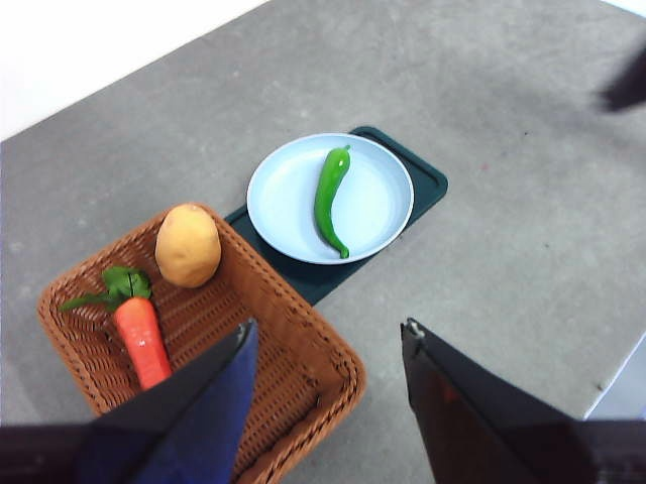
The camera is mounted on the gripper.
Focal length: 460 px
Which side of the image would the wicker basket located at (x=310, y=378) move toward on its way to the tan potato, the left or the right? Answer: left
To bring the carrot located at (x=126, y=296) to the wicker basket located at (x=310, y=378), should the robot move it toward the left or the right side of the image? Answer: right
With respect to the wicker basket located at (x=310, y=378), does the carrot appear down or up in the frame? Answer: up
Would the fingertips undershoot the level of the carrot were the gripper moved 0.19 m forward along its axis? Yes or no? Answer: yes
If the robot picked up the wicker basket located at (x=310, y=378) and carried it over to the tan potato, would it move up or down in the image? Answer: up
